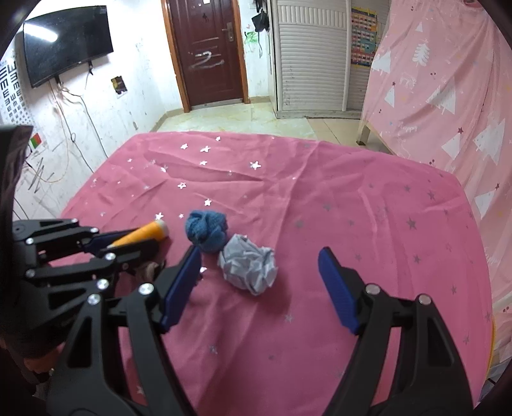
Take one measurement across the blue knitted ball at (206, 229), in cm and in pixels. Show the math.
Real size ≈ 3.1 cm
Opposite edges: (206, 210), (206, 253)
Size in pixels = 253 - 210 = 43 px
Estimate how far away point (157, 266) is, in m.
0.13
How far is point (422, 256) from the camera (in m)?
0.12
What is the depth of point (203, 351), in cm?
9.7
